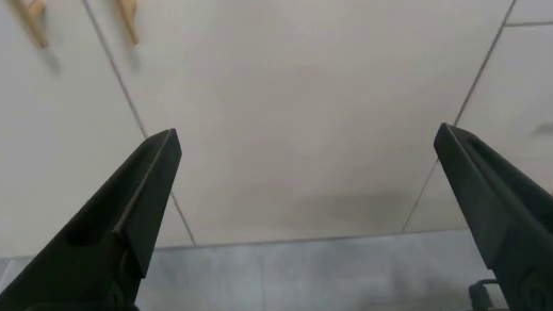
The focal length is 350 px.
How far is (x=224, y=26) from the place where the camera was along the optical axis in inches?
13.61

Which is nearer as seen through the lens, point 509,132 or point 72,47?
point 72,47

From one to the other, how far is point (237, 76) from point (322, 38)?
10.3 centimetres

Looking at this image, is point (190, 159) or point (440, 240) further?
point (440, 240)

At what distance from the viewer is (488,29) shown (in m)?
0.362

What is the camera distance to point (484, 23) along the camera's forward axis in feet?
1.171

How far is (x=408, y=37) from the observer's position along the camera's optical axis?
1.201ft

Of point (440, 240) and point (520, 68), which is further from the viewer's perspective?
point (440, 240)

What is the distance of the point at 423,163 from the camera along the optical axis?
0.543 metres

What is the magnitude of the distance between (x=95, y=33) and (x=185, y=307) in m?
0.624

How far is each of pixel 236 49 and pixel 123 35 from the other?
0.368 ft

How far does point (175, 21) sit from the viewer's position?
33.9 centimetres

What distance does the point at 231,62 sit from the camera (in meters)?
0.380

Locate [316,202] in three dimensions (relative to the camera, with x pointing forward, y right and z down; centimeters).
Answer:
(61.9, 7.3, 8.4)

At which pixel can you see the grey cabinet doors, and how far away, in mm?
[295, 84], 408 mm

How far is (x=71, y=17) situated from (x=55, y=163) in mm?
252

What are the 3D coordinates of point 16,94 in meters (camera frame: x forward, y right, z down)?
(0.402, -0.298, -0.070)

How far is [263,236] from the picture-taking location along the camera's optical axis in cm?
71.3
